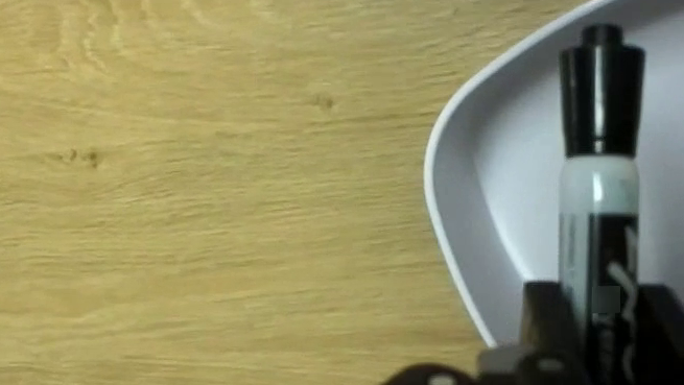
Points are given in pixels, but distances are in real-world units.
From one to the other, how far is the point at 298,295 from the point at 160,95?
0.117m

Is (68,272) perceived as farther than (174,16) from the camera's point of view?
Yes

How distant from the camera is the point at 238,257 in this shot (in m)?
0.398

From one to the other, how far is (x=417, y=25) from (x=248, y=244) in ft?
0.457

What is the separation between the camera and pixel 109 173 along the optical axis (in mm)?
406

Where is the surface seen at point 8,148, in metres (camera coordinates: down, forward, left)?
(-0.021, 0.420, 0.167)

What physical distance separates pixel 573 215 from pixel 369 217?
0.662ft

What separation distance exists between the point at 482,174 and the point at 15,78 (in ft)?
0.766

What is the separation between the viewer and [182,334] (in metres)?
0.425

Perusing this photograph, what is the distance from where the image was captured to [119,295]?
430 mm

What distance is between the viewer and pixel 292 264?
15.35 inches

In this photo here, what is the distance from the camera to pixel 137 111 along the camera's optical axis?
1.278 feet

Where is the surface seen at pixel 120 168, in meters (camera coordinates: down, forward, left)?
(-0.011, 0.403, 0.109)

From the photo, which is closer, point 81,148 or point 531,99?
point 531,99

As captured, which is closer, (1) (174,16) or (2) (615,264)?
(2) (615,264)

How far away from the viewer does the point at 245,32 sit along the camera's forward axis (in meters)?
0.360

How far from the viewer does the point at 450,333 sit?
1.228ft

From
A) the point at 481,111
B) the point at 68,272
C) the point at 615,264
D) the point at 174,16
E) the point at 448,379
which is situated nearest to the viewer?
the point at 448,379

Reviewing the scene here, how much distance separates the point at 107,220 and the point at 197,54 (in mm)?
106

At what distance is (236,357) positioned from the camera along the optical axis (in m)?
0.419

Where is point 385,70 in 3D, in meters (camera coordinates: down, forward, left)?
(-0.053, 0.344, -0.020)

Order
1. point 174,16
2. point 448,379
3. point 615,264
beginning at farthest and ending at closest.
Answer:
point 174,16 → point 615,264 → point 448,379

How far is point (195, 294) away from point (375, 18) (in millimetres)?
175
